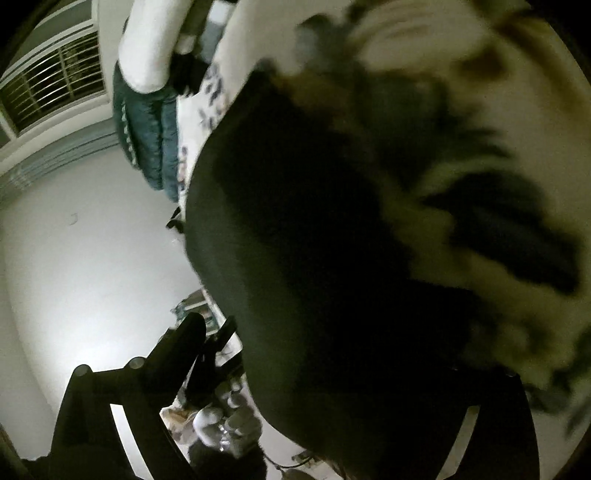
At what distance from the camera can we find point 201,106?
28.5 cm

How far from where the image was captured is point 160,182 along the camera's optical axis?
2.691ft

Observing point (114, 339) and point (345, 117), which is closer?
point (345, 117)

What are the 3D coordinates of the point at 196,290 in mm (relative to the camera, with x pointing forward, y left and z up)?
(2026, 946, -388)

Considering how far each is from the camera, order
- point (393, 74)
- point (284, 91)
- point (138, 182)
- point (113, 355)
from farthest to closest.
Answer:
point (138, 182), point (113, 355), point (284, 91), point (393, 74)

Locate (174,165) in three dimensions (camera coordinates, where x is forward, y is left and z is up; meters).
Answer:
(0.705, 0.442, 0.314)

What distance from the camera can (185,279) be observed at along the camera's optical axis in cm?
198.9

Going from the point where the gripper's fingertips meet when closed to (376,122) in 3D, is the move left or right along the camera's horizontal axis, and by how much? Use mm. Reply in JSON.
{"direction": "right", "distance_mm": 33}

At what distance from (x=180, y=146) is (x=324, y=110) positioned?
2.006ft

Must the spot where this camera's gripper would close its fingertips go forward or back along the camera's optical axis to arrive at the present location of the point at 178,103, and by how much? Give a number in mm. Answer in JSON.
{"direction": "forward", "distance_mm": 302}

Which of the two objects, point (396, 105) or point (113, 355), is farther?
point (113, 355)

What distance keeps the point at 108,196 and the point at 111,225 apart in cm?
30.2

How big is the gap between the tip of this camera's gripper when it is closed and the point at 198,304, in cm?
194.0

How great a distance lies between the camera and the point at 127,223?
67.86 inches

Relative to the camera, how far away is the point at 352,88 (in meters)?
0.079

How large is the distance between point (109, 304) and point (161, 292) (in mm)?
573

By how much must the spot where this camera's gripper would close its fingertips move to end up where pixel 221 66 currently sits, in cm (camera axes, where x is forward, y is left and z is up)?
(5.0, 8.2, 24.2)

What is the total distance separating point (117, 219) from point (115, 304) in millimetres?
809

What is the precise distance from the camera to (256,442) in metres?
0.251

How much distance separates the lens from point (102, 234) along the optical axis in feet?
5.124

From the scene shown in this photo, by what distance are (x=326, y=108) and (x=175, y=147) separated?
0.706 m

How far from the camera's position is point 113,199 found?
163.7 centimetres

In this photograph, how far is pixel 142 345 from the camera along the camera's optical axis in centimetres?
163.7

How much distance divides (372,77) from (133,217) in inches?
91.60

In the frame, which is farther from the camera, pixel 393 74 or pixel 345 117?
pixel 345 117

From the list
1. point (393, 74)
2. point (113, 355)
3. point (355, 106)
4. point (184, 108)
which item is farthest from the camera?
point (113, 355)

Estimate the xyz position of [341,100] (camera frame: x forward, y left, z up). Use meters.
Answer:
(0.087, -0.022, 0.070)
